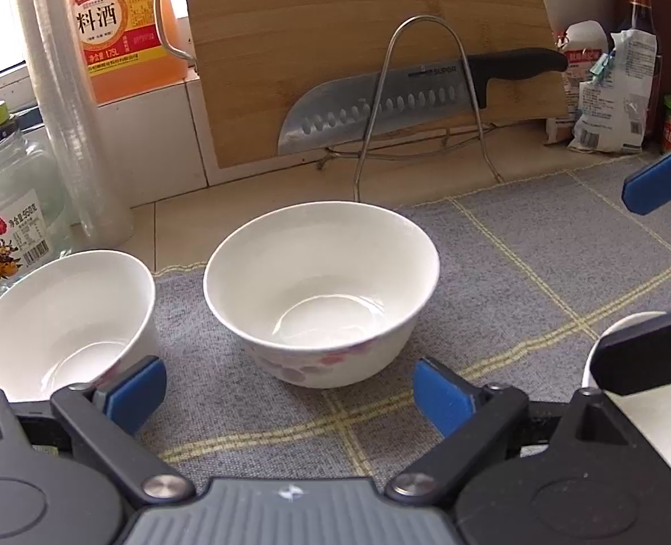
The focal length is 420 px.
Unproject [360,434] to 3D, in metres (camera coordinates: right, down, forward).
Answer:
(0.012, 0.073, 0.181)

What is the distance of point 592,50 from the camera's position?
39.8 centimetres

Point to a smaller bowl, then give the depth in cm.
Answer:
(62, 326), 21.0 cm

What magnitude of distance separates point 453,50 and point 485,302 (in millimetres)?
213

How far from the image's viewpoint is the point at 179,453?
0.170 metres

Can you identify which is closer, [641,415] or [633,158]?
[641,415]

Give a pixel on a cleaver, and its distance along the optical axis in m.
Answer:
(409, 102), 0.311 m

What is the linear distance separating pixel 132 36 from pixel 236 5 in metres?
0.105

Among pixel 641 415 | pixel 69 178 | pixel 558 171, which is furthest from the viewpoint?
pixel 558 171

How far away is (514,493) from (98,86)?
0.393 m

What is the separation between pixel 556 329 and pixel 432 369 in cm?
12.7

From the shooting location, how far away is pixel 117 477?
0.192 ft

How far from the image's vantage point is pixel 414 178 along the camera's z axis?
1.220 ft

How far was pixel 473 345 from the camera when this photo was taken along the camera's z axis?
0.713ft

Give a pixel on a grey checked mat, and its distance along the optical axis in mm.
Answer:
(551, 266), 263 mm

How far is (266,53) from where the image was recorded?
27.7 cm

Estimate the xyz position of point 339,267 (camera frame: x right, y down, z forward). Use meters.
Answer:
(0.002, -0.003, 0.243)

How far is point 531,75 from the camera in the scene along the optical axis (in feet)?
1.079

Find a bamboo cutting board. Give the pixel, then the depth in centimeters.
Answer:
(364,11), 28.9 centimeters

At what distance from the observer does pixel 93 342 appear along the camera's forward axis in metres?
0.218

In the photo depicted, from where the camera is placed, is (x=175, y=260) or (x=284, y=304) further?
(x=175, y=260)
